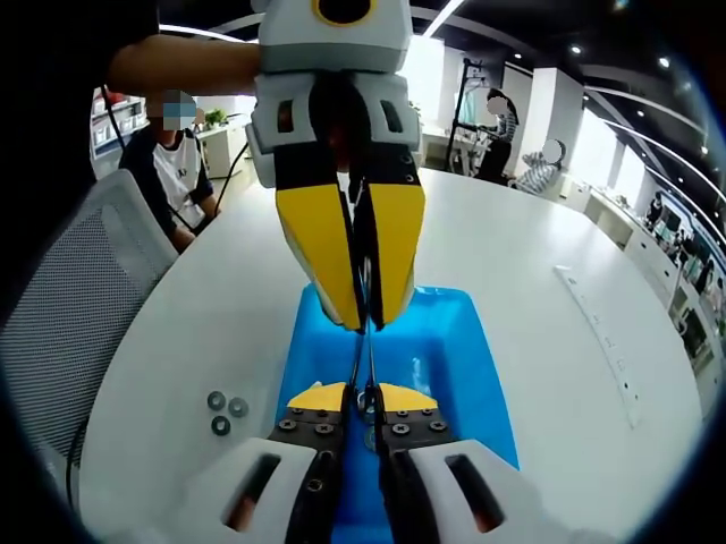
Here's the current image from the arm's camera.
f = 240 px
Q: distance camera the container seen at (454,363)
Measure in mm. No need to be exact. Digits only.
A: 166
Q: Depth to the point at (187,432), please. Measure in mm. No need to be exact. Digits only.
A: 110
Q: Checking: how far is the point at (446,258) from my camera right now? Measure in mm. No need to be exact. Digits only.
A: 297
Q: How far do you reckon the point at (212,192) is from the container seen at (454,363)? Measure in mm. No need to be exact. Digits only.
A: 962
